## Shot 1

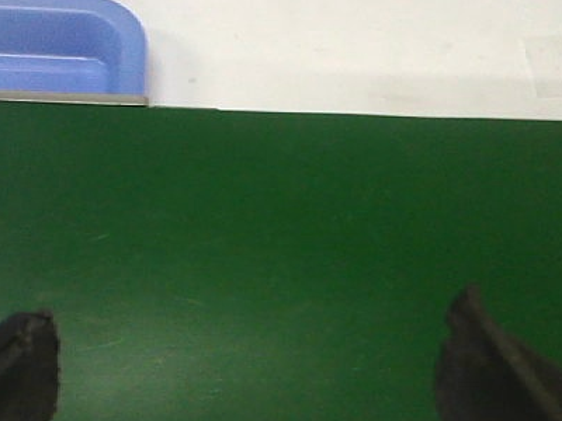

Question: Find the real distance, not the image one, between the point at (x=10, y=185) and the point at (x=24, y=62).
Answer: 132 mm

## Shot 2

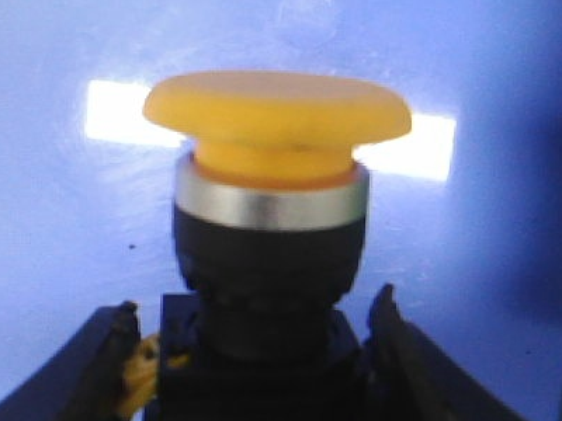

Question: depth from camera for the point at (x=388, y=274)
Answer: 195 mm

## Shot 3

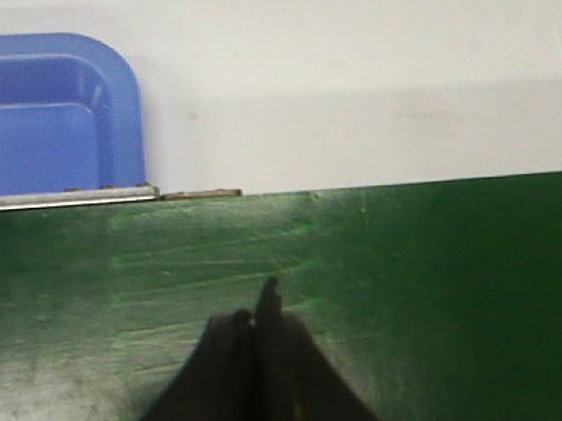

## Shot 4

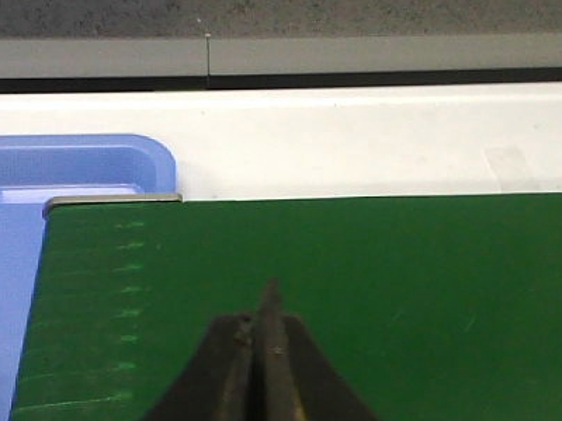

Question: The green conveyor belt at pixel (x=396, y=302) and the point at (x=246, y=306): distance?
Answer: 80 mm

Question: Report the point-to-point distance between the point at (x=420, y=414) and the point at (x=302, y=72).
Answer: 330 mm

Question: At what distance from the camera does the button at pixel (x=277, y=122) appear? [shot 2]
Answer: 93 mm

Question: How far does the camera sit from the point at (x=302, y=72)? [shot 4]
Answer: 578 mm

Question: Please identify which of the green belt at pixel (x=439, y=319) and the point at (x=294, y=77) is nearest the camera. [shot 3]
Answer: The green belt at pixel (x=439, y=319)

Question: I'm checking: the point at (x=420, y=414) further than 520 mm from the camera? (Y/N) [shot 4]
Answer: N

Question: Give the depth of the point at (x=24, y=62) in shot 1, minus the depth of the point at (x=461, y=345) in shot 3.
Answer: 126 mm

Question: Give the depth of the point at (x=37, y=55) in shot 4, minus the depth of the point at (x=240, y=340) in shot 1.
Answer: 254 mm

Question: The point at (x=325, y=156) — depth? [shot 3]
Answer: 363 mm

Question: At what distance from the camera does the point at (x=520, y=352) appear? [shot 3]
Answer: 275 mm

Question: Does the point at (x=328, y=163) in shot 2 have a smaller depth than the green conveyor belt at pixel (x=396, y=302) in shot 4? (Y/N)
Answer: Y

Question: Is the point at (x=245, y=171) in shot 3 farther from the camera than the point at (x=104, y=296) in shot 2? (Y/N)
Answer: Y

